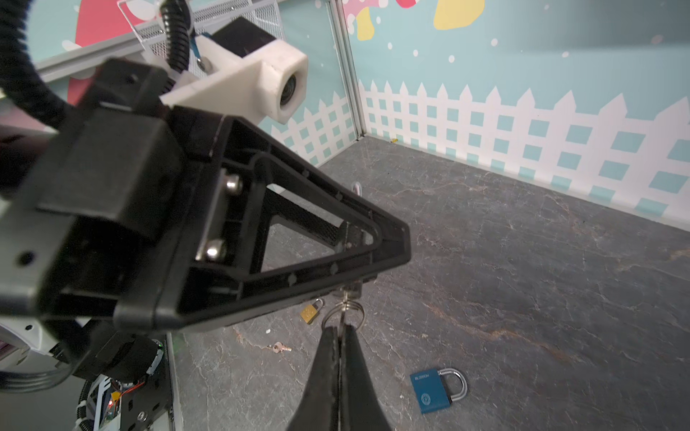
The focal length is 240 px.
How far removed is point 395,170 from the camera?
0.653 meters

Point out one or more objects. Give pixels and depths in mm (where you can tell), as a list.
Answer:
- loose key (279, 347): 387 mm
- blue padlock (437, 388): 288 mm
- small brass padlock (310, 311)

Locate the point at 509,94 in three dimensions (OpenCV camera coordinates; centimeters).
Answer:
(34.0, -20.9, 48.2)

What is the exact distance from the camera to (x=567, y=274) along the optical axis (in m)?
0.352

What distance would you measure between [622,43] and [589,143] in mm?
144

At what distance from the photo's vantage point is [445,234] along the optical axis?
45.9 cm

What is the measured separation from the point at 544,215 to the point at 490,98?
24.8 cm

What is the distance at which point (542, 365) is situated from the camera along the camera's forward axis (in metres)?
0.288

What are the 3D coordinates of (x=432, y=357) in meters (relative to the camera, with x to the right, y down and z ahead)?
(0.125, 0.190, 0.324)

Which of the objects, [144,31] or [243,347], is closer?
[243,347]

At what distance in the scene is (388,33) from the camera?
62.6 cm

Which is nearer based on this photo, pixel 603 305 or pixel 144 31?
pixel 603 305

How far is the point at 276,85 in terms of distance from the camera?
4.94 inches

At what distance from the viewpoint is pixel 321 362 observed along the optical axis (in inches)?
2.87

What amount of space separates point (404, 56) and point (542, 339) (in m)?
0.615

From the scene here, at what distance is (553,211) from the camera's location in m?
0.430

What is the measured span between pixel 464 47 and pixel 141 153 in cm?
61.8

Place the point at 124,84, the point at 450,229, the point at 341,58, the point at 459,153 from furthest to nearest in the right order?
the point at 341,58
the point at 459,153
the point at 450,229
the point at 124,84
